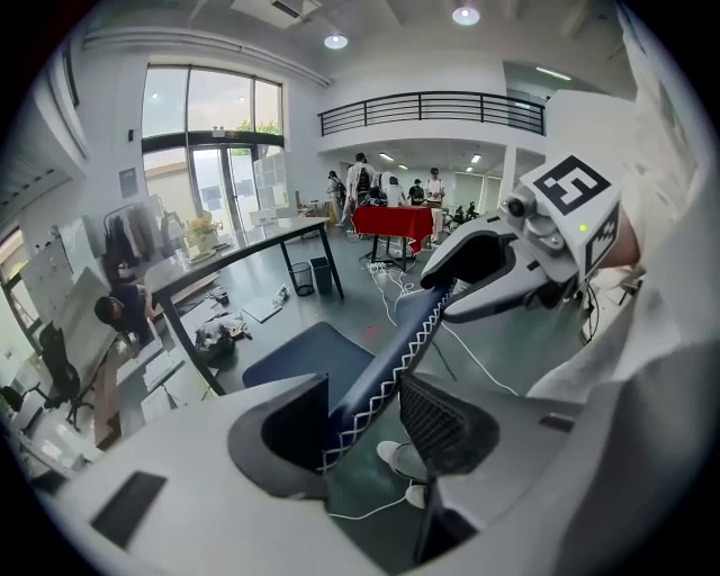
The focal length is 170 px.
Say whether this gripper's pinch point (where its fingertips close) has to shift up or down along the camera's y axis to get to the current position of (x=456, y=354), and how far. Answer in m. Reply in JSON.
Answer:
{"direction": "down", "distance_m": 0.395}

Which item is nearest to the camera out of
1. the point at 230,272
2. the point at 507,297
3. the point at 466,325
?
the point at 507,297

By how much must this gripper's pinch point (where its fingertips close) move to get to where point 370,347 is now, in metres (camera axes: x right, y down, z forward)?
(0.047, 0.343, 1.028)

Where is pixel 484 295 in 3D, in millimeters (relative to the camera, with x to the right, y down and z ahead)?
(103, 5, 126)

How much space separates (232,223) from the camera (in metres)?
3.34

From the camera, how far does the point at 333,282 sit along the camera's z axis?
1.87m

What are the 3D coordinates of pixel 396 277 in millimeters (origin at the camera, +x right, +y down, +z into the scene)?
(397, -149, 1964)

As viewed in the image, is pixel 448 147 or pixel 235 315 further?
pixel 448 147

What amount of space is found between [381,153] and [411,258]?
4.88 m

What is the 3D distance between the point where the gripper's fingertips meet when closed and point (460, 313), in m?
0.09

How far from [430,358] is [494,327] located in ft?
2.30

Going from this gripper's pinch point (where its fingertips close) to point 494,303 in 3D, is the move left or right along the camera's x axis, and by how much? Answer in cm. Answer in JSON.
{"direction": "right", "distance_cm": 10.1}

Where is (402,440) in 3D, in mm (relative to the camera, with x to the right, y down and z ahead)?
(191, 734, 653)

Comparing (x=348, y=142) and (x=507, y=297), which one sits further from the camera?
(x=348, y=142)

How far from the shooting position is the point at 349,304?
155.6cm

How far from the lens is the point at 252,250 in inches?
28.27

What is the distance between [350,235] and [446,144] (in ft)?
12.45

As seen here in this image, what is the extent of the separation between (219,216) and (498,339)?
204.74 inches

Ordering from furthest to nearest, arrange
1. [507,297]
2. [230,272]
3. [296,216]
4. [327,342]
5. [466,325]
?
[296,216] → [230,272] → [466,325] → [327,342] → [507,297]

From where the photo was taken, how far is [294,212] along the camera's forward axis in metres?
3.44

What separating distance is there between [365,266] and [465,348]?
1.58 metres

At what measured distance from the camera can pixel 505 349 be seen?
102.0 centimetres

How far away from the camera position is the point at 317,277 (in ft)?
5.27

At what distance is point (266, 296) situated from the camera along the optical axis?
1.69 m

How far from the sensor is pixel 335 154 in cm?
523.0

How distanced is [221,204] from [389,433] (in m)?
4.88

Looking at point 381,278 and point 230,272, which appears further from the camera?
point 230,272
